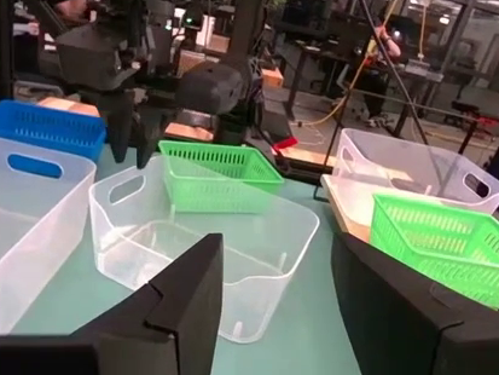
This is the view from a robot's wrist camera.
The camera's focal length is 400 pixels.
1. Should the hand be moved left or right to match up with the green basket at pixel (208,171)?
For the green basket at pixel (208,171), it's left.
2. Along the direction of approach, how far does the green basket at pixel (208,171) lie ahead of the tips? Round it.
It's 34 cm.
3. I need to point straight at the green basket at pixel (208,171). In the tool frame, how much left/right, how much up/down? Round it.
Move the gripper 6 cm to the left and 9 cm down.
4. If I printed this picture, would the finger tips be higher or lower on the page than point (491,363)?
In the picture, the finger tips appear higher than point (491,363).
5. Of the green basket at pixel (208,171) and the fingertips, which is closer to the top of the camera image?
The green basket at pixel (208,171) is closer to the top edge than the fingertips.
